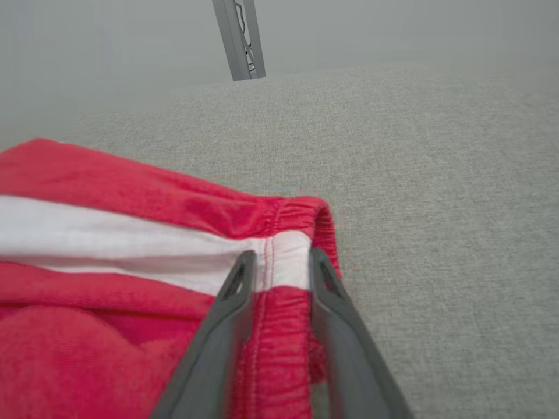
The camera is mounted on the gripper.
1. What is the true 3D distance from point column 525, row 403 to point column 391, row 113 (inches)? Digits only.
7.3
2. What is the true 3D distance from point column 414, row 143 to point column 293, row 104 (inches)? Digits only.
4.0
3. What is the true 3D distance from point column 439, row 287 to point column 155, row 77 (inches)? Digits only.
25.3
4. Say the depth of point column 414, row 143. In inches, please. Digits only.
7.4
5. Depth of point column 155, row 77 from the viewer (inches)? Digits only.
23.3
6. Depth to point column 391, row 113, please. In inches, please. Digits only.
8.5
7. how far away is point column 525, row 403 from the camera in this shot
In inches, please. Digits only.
3.5
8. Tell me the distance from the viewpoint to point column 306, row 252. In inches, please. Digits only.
3.9
